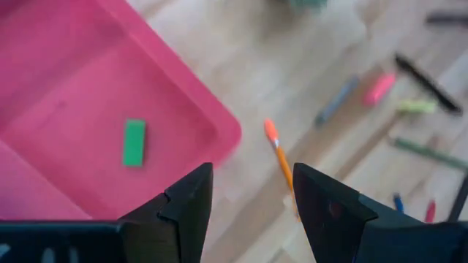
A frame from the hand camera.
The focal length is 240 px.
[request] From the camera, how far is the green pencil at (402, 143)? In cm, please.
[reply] 34.2 cm.
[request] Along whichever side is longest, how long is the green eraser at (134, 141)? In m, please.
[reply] It's about 0.050 m long.
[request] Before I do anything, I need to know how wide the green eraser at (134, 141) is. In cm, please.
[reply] 2.1 cm wide.
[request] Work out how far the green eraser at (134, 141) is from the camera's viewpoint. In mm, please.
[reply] It's roughly 257 mm from the lens.
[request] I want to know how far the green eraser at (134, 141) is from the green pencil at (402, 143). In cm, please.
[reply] approx 36.4 cm
